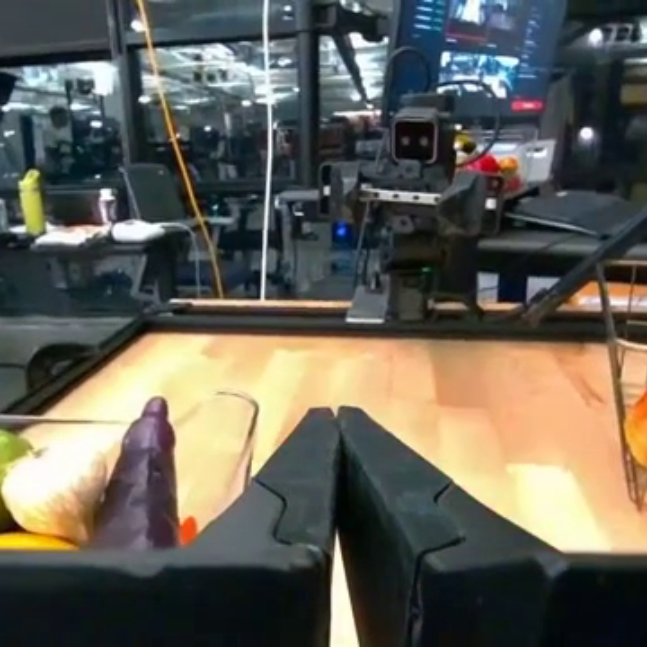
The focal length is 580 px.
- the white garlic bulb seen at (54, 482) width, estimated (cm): 5
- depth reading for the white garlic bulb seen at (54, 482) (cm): 27
